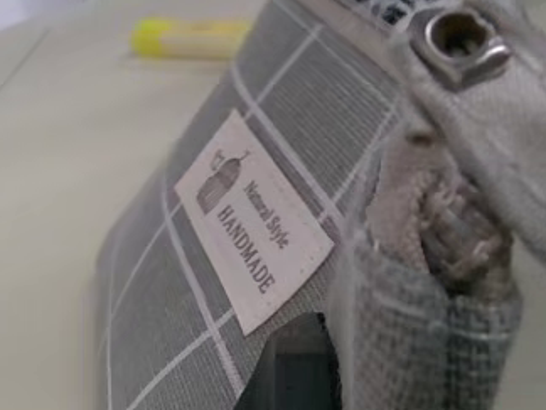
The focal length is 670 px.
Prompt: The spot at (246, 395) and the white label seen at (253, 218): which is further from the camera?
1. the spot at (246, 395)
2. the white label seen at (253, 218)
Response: 2

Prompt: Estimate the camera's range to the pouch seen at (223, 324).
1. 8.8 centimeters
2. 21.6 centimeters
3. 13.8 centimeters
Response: 3

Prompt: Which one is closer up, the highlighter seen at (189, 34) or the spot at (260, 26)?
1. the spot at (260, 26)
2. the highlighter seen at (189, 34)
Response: 1

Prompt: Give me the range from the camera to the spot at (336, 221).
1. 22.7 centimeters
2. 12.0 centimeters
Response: 2

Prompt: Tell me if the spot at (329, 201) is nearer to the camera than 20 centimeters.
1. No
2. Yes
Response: 2

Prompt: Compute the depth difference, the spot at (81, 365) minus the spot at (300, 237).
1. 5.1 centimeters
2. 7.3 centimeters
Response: 2

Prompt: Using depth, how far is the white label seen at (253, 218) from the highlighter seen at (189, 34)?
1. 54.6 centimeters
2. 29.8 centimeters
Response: 2

